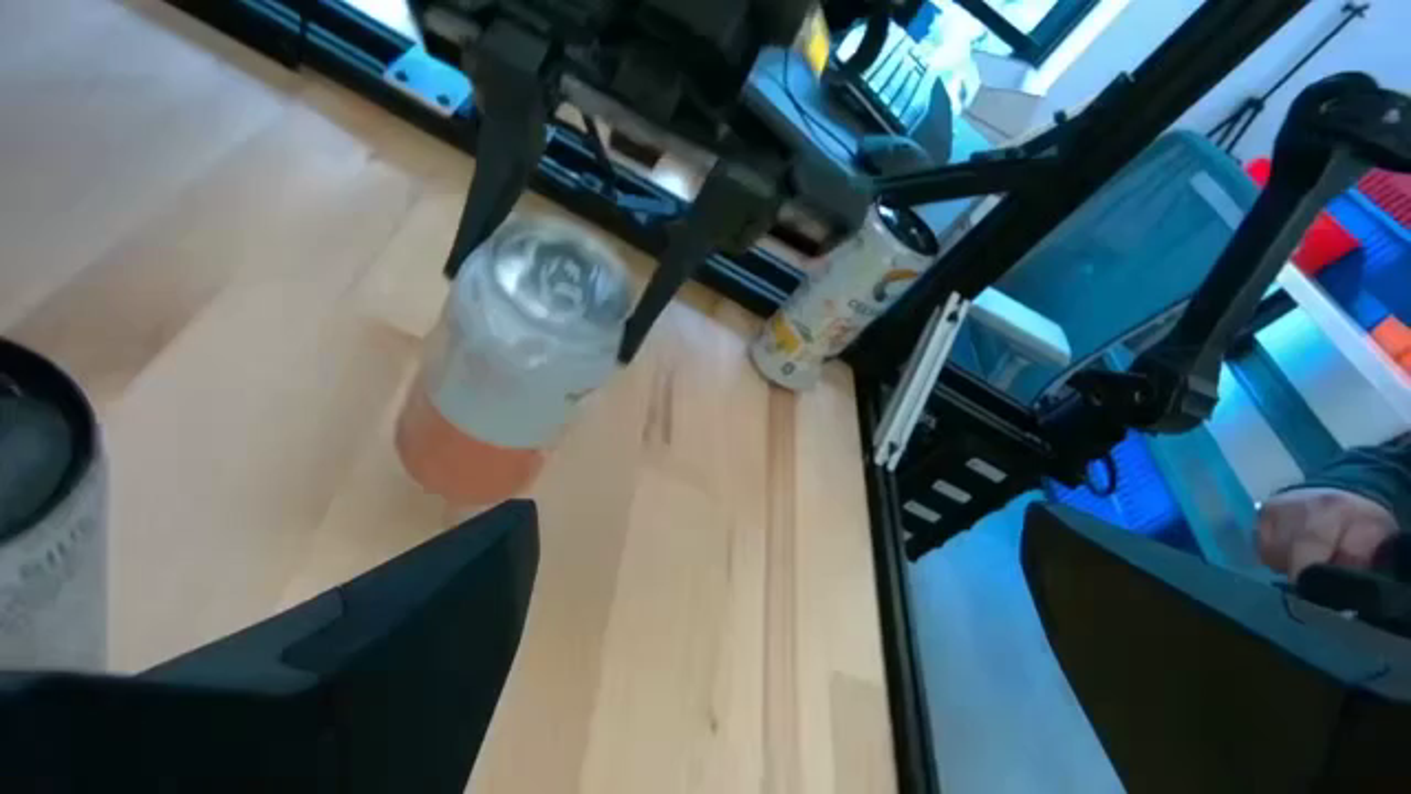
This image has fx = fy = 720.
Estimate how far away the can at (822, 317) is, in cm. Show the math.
Real size ~ 15.7 cm
Edge pixels: (766, 376), (918, 219)
Size in pixels = sqrt((918 - 766)**2 + (376 - 219)**2) = 219 px
Depth = focal length * real size / size in pixels = 720 * 15.7 / 219 = 51.6 cm
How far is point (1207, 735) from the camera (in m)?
0.07
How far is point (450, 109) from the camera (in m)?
0.51
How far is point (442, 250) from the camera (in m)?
0.45
